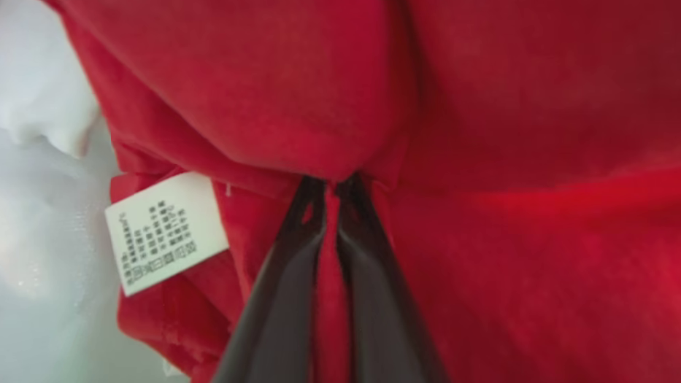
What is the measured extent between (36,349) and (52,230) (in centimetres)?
4.0

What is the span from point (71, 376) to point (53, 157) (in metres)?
0.07

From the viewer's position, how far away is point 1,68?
0.338ft

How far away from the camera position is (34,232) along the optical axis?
0.12m

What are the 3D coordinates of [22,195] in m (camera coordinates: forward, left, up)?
(0.116, 0.111, -0.002)

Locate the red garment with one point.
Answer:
(510,53)

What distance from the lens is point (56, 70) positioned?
107 mm

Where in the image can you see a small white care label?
[167, 232]

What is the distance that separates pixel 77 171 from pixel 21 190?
0.062 feet

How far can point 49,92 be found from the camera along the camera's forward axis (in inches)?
4.23

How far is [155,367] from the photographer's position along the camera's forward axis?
0.13 m

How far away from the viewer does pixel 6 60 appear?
0.10 meters

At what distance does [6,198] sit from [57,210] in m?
0.02

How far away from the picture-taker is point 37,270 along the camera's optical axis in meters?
0.12

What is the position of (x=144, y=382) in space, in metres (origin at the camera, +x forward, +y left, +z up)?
(0.125, 0.068, -0.067)

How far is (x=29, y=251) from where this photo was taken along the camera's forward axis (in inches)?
4.66
